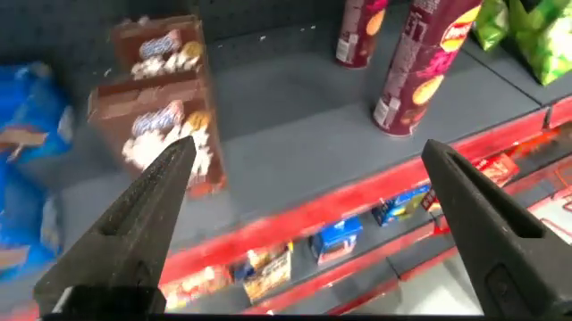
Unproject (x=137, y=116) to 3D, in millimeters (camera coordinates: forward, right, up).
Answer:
(231, -120, 39)

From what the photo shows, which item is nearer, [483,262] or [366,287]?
[483,262]

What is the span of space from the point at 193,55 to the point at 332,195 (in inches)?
9.10

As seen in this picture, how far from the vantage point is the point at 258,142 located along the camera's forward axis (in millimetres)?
396

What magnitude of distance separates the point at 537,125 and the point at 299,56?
420mm

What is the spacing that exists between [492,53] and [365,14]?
0.323 meters

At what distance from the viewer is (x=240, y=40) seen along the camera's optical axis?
48.0 cm

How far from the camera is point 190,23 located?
1.035 ft

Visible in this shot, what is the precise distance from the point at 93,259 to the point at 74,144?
394 mm

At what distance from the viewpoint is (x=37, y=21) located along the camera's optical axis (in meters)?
0.348

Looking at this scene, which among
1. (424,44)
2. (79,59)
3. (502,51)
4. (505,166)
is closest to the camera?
(424,44)

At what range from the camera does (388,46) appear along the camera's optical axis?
1.826 ft

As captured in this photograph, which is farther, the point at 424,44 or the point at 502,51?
the point at 502,51

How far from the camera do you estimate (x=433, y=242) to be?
1184 mm

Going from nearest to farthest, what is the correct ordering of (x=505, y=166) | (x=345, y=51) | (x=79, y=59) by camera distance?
(x=79, y=59) → (x=345, y=51) → (x=505, y=166)

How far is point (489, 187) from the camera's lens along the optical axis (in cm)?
9.5

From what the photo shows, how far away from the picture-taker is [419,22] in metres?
0.297

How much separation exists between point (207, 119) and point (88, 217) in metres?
0.191

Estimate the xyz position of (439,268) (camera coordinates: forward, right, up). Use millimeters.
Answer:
(1276, 668, -458)

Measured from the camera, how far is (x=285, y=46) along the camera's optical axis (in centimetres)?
50.9

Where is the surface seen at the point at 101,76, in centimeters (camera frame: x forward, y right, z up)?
(42.6, -27.5, 13.1)

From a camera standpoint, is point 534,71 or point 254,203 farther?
point 534,71

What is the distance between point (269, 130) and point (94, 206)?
23.2 cm
